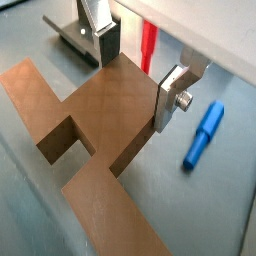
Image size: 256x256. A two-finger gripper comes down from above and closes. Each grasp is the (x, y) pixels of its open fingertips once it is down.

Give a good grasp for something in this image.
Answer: [[189, 125], [216, 148]]

